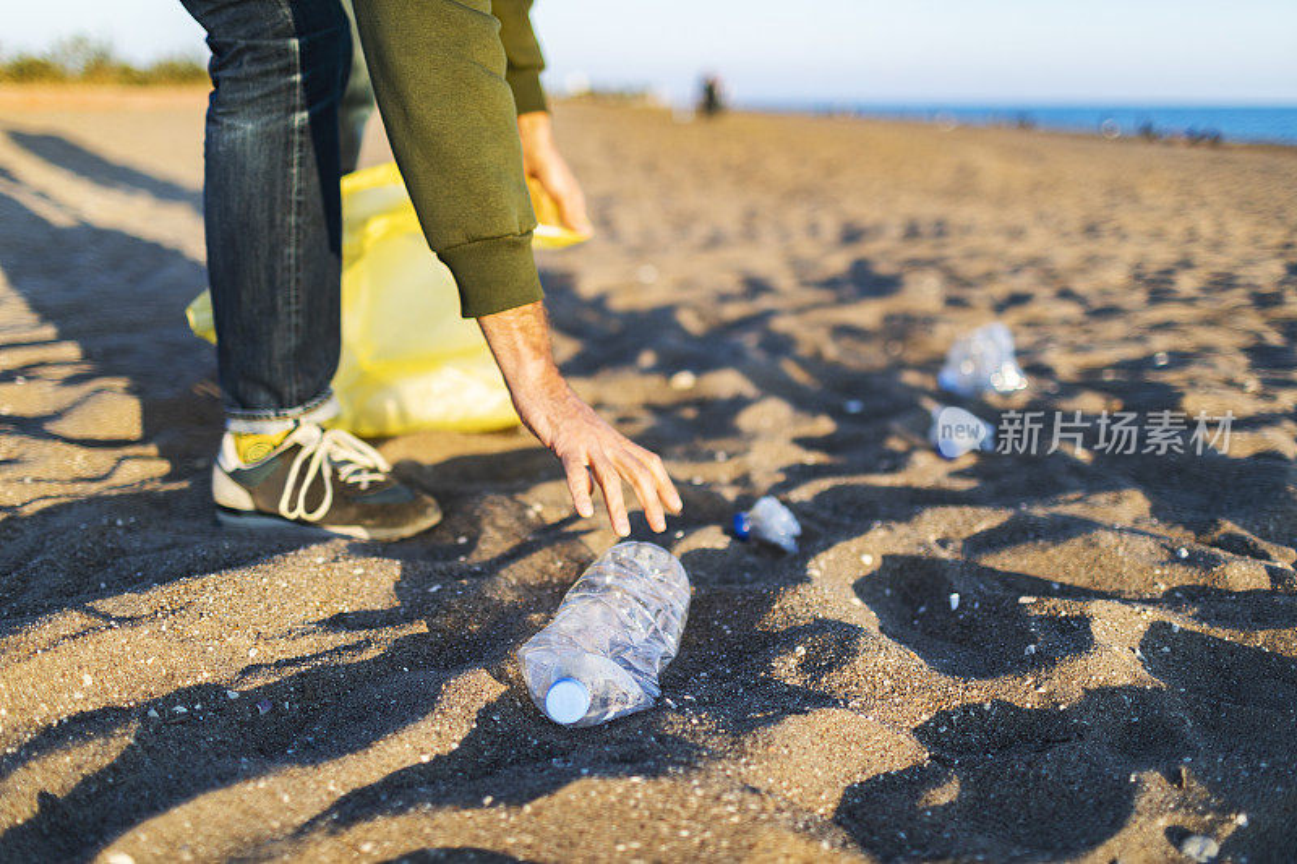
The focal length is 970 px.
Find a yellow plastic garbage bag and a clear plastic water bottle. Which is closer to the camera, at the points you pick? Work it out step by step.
Yellow plastic garbage bag: pixel (406, 321), depth ≈ 135.5 cm
Clear plastic water bottle: pixel (608, 637), depth ≈ 92.6 cm
Compare the depths: 92.6 < 135.5
Answer: clear plastic water bottle
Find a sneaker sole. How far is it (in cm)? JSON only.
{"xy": [318, 530], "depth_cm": 108.6}
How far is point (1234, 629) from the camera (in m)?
0.948
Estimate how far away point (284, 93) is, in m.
0.971
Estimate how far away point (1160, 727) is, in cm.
83.8
